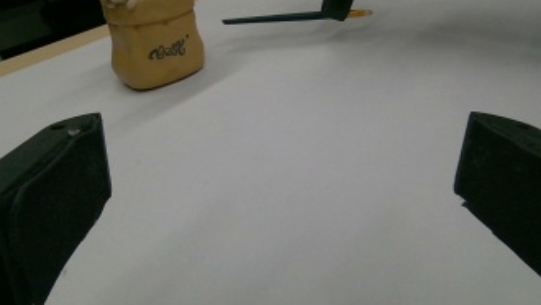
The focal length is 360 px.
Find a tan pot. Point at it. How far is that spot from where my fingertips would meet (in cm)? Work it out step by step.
Where the fingertips would meet: pixel (289, 145), depth ≈ 11.2 cm
Tan pot: pixel (154, 33), depth ≈ 28.8 cm
Ahead = object depth - fingertip depth = 28.8 - 11.2 = 17.6 cm
Right of the fingertips ≈ -9.2 cm
Down from the fingertips ≈ -8.0 cm
Straight-line distance = √(ahead² + right² + down²) = √(17.6² + (-9.2)² + (-8.0)²) = 21.4 cm
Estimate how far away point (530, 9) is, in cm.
40.4
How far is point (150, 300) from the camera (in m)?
0.159
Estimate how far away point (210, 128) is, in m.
0.263
